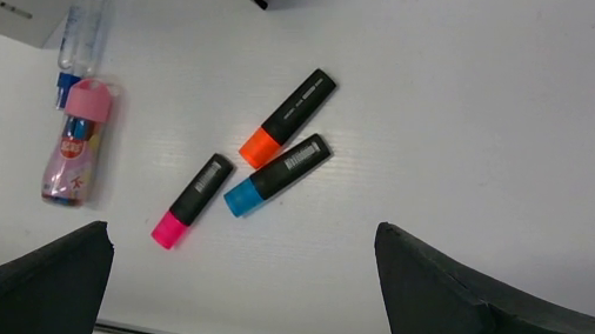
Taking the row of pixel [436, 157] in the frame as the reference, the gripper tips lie below it.
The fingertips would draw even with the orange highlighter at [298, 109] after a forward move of 22.3 cm.
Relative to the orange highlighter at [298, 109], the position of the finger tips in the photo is lower.
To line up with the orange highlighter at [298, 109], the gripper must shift right.
